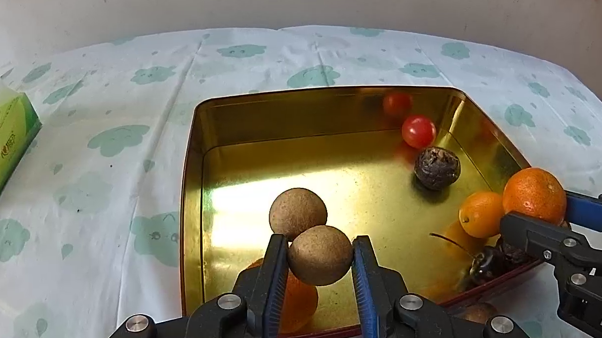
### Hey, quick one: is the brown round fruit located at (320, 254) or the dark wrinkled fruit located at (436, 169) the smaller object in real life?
The brown round fruit.

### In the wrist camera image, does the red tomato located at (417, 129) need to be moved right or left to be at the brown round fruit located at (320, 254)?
Left.

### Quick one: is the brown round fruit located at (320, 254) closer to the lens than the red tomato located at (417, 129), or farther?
Closer.

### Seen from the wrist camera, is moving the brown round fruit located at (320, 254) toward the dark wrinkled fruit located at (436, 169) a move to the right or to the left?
Right.

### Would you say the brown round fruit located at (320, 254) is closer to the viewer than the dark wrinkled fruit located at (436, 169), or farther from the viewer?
Closer.

